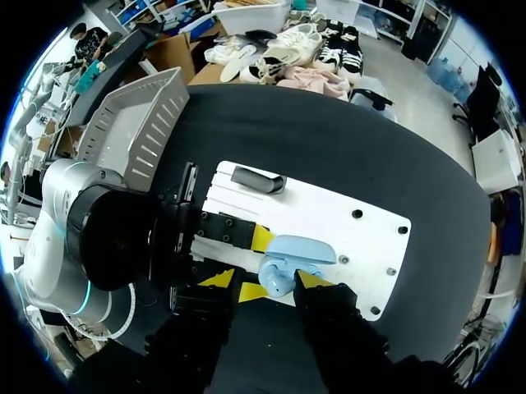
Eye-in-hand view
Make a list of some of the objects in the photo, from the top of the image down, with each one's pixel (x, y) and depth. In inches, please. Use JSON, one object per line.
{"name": "white sneaker", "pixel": [265, 71], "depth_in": 19.0}
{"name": "cardboard box", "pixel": [211, 73], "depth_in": 23.3}
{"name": "pink shoe", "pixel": [319, 81], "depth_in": 16.6}
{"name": "dark gray plastic handle", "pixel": [255, 180], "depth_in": 8.0}
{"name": "white board", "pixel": [369, 241], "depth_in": 7.8}

